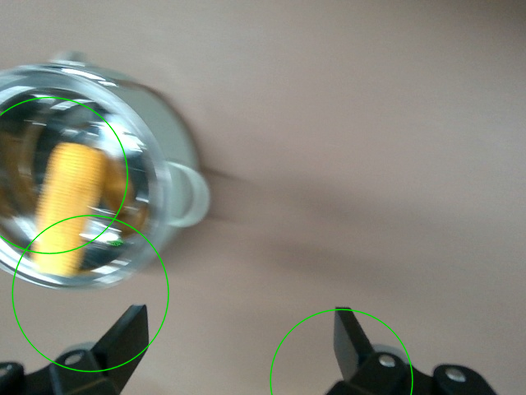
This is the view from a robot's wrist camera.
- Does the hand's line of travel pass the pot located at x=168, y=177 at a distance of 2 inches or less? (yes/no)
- no
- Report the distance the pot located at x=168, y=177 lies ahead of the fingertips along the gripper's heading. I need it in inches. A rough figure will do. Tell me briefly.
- 7 inches forward.
